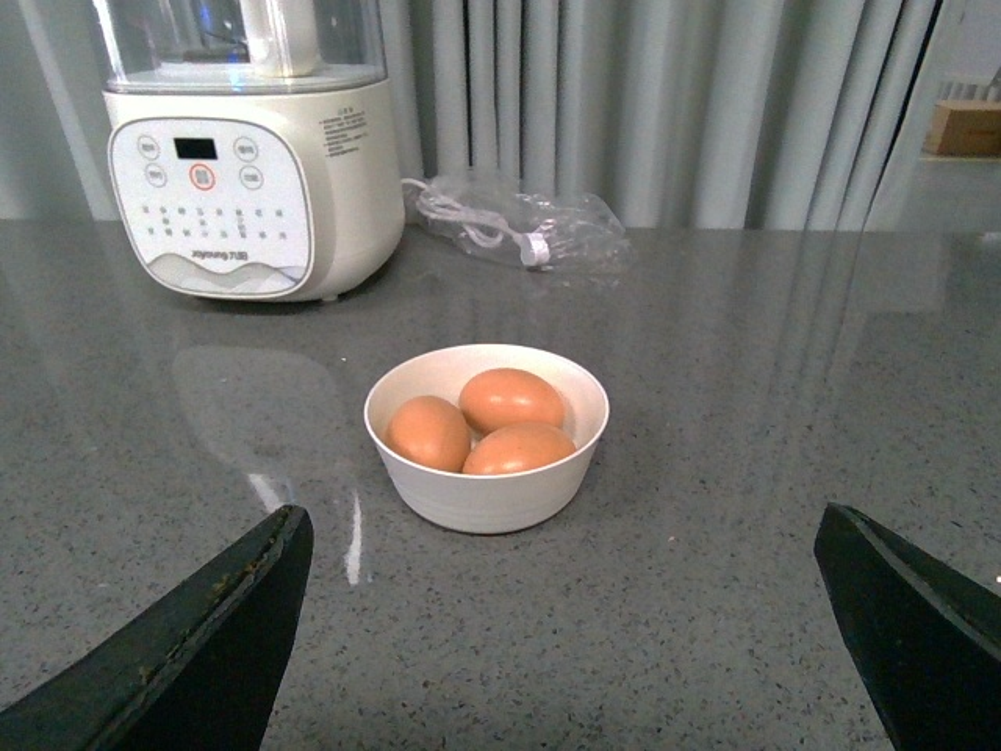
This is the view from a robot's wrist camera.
Physically speaking, which is wider, the white bowl located at (495, 504) or the egg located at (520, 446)?
Answer: The white bowl.
Hey, how would you shift the white bowl located at (495, 504) so it ends up where the egg located at (520, 446) is? Use the camera's left/right, up/down and forward/back. Use m.
Answer: Right: 0.011 m, up: 0.024 m, forward: 0.009 m.
